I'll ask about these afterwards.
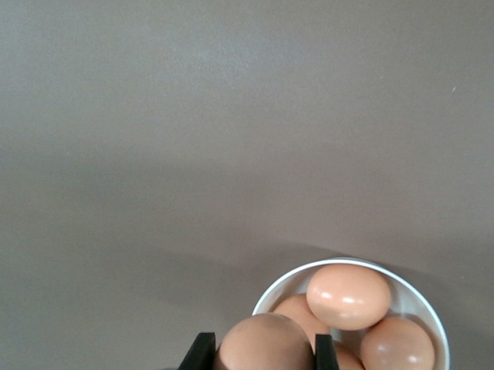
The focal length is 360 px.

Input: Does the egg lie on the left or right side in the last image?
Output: right
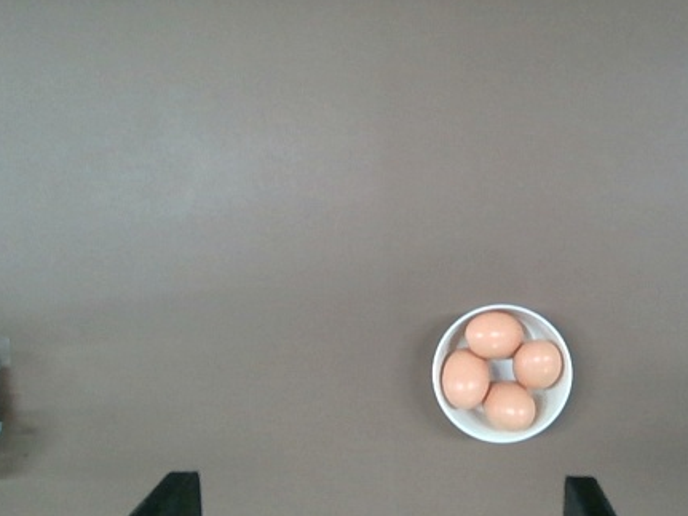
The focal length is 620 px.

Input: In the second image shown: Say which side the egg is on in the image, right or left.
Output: right
